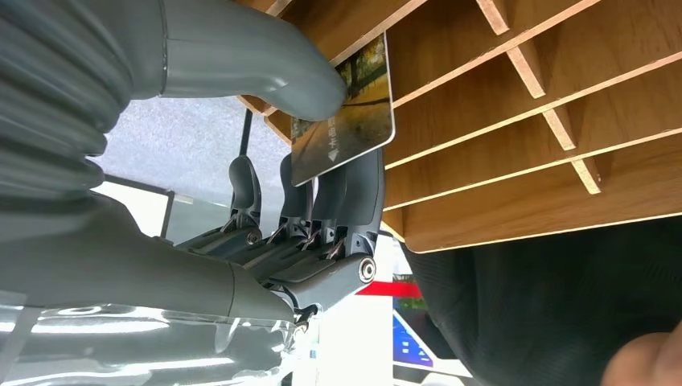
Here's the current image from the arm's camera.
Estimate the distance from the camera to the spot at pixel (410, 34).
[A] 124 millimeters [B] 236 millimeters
[A]
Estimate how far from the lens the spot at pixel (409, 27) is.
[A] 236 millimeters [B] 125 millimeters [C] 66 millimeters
[B]
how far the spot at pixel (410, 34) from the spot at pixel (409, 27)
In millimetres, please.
3 millimeters
